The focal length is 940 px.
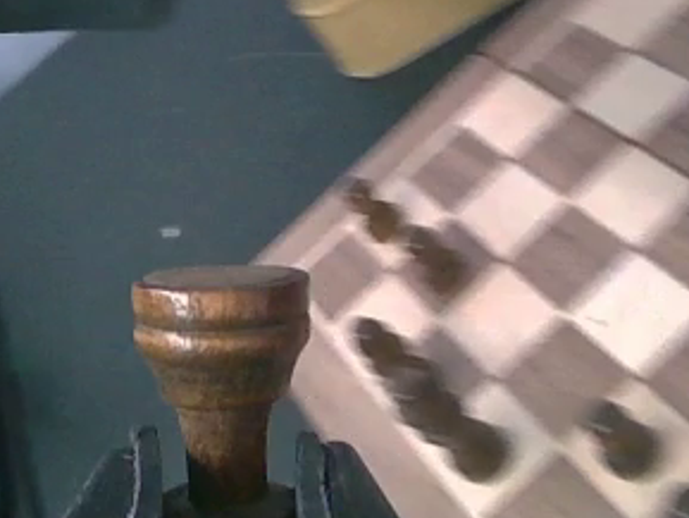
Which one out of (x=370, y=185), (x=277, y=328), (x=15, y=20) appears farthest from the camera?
(x=370, y=185)

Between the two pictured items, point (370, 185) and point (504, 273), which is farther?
point (370, 185)

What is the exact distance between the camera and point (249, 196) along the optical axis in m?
0.45

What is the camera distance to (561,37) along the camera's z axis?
369mm

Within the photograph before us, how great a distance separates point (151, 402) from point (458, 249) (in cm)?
15.5

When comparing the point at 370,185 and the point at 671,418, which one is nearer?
the point at 671,418

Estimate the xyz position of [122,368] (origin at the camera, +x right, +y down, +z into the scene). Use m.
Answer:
(-0.102, 0.050, 0.425)

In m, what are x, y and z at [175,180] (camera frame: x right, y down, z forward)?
(-0.089, -0.041, 0.482)

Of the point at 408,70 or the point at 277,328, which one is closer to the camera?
the point at 277,328

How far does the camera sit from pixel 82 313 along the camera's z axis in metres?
0.46

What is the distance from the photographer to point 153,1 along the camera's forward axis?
13.6cm

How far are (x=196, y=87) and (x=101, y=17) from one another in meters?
0.38

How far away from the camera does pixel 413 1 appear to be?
0.42m

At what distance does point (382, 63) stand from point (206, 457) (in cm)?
36.9

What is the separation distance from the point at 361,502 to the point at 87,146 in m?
0.50

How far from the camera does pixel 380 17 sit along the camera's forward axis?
42.1 centimetres

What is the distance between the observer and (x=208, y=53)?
531 mm

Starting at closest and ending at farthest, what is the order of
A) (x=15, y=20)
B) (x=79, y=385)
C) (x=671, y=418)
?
(x=15, y=20) → (x=671, y=418) → (x=79, y=385)

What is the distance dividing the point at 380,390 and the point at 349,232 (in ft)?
0.23

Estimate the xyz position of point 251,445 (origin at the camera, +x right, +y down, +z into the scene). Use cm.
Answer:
(-0.9, 1.8, 9.2)

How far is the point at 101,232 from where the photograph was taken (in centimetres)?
49.0

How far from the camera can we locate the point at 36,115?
596mm

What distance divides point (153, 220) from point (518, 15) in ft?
0.66
